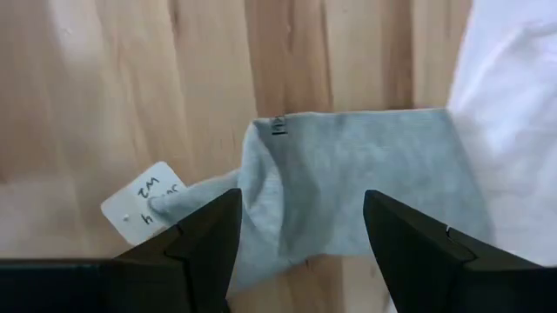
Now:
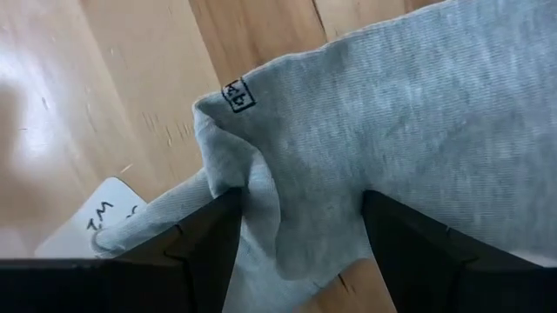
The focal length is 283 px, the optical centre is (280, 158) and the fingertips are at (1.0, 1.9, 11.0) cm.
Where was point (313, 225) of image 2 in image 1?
[297, 225]
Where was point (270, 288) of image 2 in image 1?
[259, 257]
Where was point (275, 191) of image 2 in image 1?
[282, 196]
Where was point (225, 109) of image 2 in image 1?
[268, 130]
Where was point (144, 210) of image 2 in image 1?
[187, 189]
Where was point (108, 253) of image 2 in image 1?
[158, 215]
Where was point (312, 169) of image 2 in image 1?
[304, 187]
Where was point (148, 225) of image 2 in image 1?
[190, 200]
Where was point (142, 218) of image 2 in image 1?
[187, 194]
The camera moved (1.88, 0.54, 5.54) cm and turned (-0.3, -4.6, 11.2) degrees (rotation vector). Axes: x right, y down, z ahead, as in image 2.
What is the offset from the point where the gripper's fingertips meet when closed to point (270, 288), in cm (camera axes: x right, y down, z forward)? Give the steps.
In image 1: (259, 257)
Lens distortion: small
Without the rotation = (259, 257) rotated by (0.3, 4.6, -11.2) degrees = (301, 255)
Disparity in y = 255 - 288 = -33 px
Pixels from centre = 255 - 158 = 97 px
Depth = (focal length * move down - pixels from centre * move ahead) / disparity = (283 * 0.54 - 97 * 5.54) / (-33) = (152.82 - 537.38) / (-33) = -384.56 / (-33) = 11.7 cm
Right of the camera = (x - centre x) * depth / focal length = (270 - 280) * 11.7 / 283 = -0.4 cm
Down from the camera = (y - centre y) * depth / focal length = (288 - 158) * 11.7 / 283 = 5.4 cm
From the fingertips = (right, down, depth) - fingertips = (-0.4, 5.4, 11.7) - (1.0, 1.9, 11.0) = (-1.4, 3.5, 0.7) cm
Between the fingers? no
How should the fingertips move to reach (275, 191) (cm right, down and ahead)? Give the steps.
In image 1: (282, 196)
Lens distortion: small
Without the rotation = (282, 196) rotated by (0.3, 4.6, -11.2) degrees = (312, 191)
Disparity in x = 312 - 275 = 37 px
Pixels from centre = 312 - 280 = 32 px
Depth = (focal length * move right - pixels from centre * move ahead) / disparity = (283 * 1.88 - 32 * 5.54) / 37 = (532.04 - 177.28) / 37 = 354.76 / 37 = 9.6 cm
Right of the camera = (x - centre x) * depth / focal length = (275 - 280) * 9.6 / 283 = -0.2 cm
Down from the camera = (y - centre y) * depth / focal length = (191 - 158) * 9.6 / 283 = 1.1 cm
From the fingertips = (right, down, depth) - fingertips = (-0.2, 1.1, 9.6) - (1.0, 1.9, 11.0) = (-1.2, -0.8, -1.4) cm
Between the fingers? maybe
